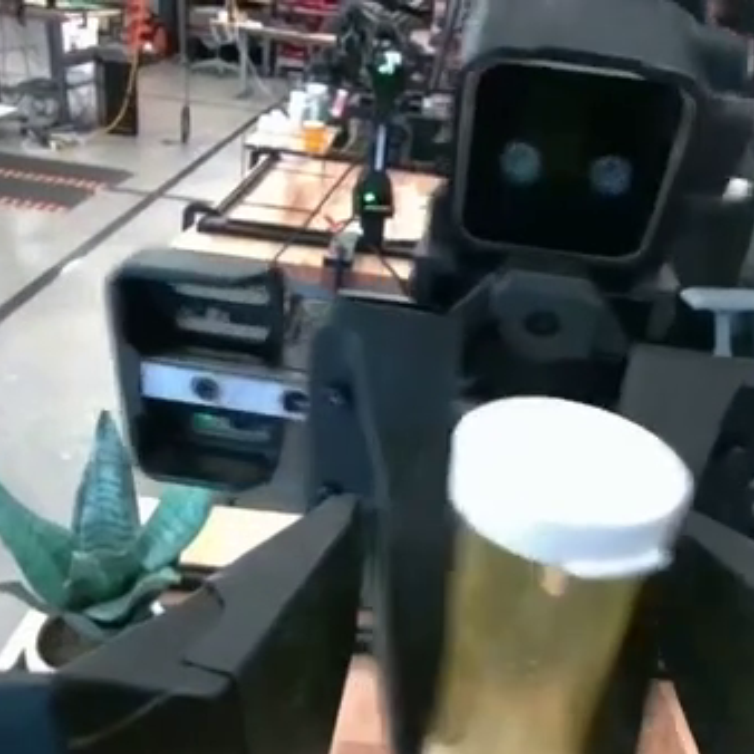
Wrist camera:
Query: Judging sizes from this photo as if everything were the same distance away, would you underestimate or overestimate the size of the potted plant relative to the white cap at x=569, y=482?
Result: Underestimate.
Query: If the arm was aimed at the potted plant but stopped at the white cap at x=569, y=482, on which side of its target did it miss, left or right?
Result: Right.
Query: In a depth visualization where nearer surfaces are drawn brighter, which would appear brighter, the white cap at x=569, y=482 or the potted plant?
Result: The white cap.
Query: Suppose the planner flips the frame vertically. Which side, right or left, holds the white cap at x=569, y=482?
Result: Right.
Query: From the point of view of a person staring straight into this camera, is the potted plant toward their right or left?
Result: Right.
